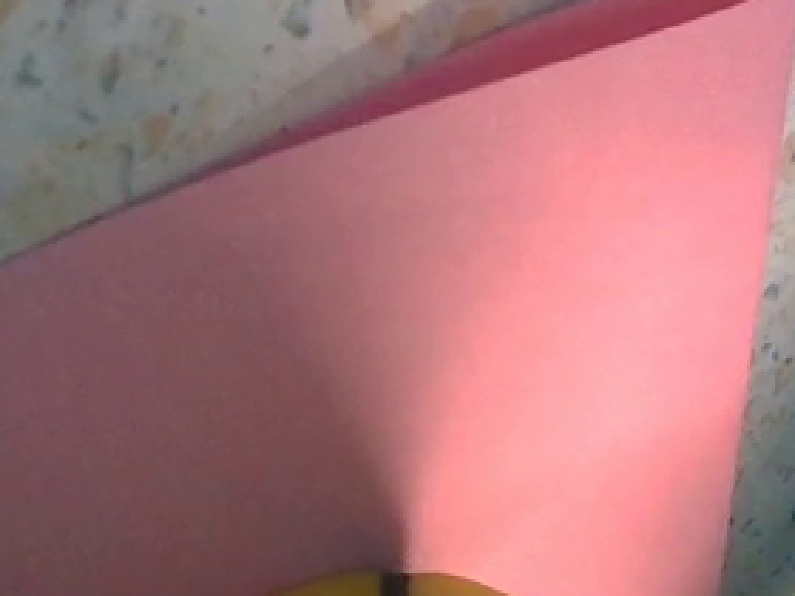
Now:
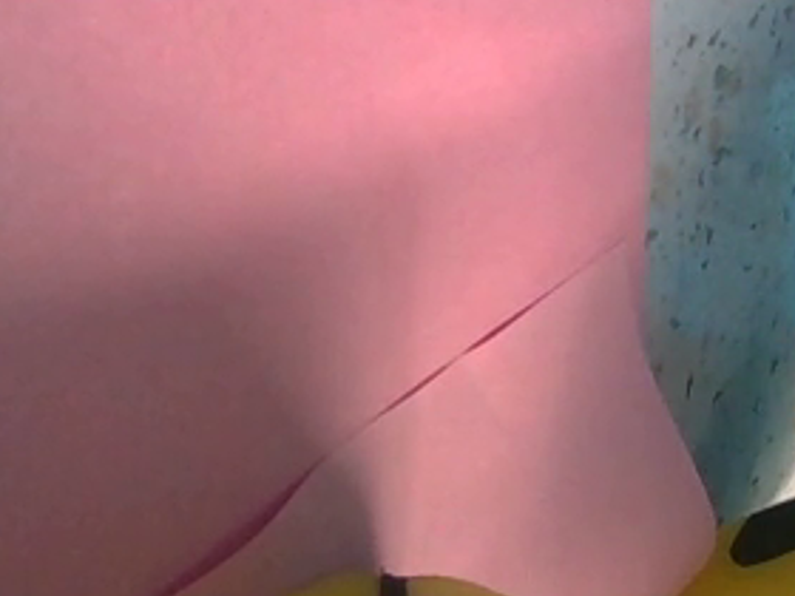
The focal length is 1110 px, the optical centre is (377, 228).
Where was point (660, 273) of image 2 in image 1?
out of view
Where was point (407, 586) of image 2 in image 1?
on the gripper
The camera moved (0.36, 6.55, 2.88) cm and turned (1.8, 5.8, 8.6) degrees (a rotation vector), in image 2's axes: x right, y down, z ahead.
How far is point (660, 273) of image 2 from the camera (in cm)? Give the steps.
Match in image 1: out of view, so can't triangulate
Depth by eye ≈ 12.0 cm
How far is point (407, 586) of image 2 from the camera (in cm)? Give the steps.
Match in image 1: it moves with the camera, so can't triangulate
Depth by eye ≈ 8.5 cm
